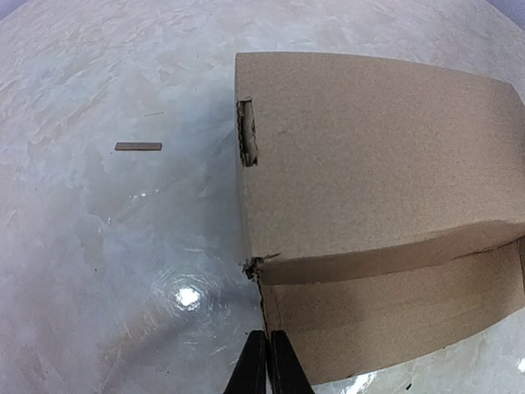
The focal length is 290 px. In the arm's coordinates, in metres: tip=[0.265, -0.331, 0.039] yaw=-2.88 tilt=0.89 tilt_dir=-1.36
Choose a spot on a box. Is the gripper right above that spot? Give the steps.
Box: at (381, 166)
Spot straight below the gripper: (262, 336)
Error right in the picture ≈ 0.040 m
Error up in the picture ≈ 0.056 m
Picture right, in the arm's axes = (cos(yaw), sin(yaw)) = (cos(-2.88), sin(-2.88)) = (-0.966, -0.259)
Picture up, in the arm's axes = (-sin(yaw), cos(yaw)) = (0.259, -0.966)
Move = error right · picture right + error up · picture up = 0.040 · (-0.966, -0.259) + 0.056 · (0.259, -0.966) = (-0.024, -0.064) m
New position = tip + move = (0.265, -0.331) + (-0.024, -0.064) = (0.241, -0.395) m
Length of the move = √((-0.024)² + (-0.064)²) = 0.068 m
Lined up (within 0.02 m)? 0.068 ≥ 0.02, so no
